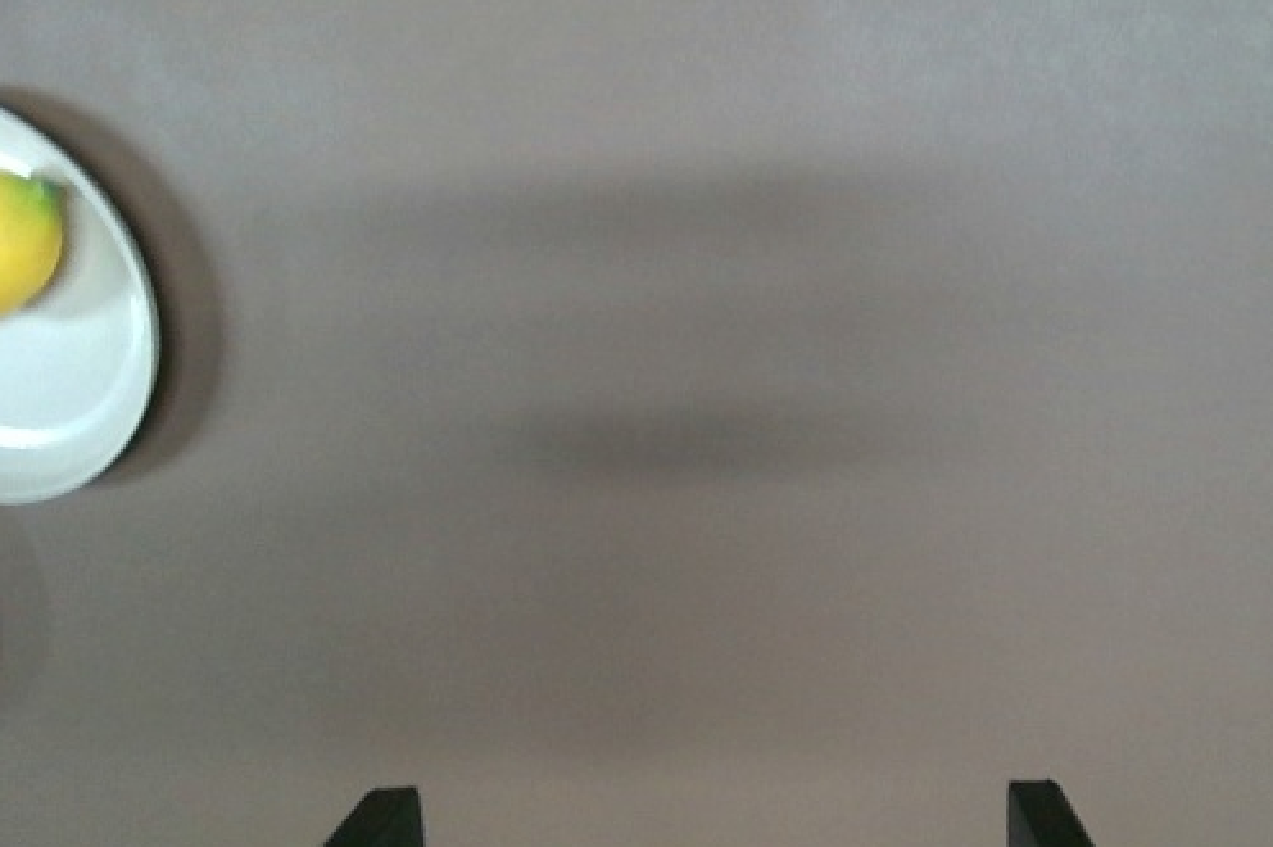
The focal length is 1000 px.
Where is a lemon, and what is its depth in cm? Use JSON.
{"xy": [1, 242], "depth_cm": 42.6}
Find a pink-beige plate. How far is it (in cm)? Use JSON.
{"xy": [73, 388], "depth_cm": 49.2}
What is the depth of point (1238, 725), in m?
0.485
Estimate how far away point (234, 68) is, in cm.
44.1
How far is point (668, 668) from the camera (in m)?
0.511
